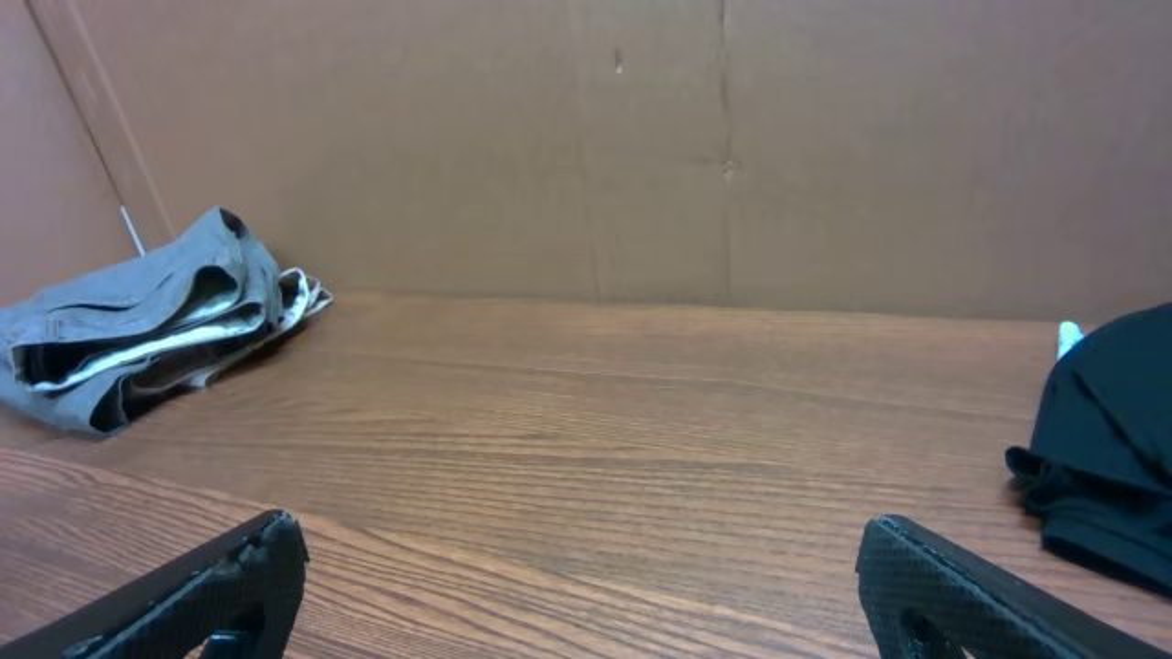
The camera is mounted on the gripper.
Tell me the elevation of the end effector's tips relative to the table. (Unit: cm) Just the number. 19.0
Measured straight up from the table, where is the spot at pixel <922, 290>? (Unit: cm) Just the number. 2.0
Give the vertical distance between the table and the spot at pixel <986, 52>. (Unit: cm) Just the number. 22.9
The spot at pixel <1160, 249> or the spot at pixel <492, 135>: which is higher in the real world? spot at pixel <492, 135>
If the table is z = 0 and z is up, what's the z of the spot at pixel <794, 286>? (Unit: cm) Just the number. 2.1
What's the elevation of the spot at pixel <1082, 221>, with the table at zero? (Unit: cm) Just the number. 8.7
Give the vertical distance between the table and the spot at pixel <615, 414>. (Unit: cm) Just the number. 0.0
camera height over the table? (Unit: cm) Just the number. 26.1
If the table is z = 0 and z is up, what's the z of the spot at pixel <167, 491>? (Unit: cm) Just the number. 0.0
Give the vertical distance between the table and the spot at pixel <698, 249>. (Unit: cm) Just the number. 6.0
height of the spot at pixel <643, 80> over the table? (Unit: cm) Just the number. 23.1
